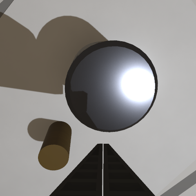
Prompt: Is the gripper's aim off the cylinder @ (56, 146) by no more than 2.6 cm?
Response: nope

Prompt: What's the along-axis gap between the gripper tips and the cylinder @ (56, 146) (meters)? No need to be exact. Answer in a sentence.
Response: The approach-axis offset between the TCP and the cylinder @ (56, 146) is 0.05 m.

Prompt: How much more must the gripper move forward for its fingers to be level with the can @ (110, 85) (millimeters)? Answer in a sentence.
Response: The remaining forward travel before the fingers are even with the can @ (110, 85) is 5 mm.

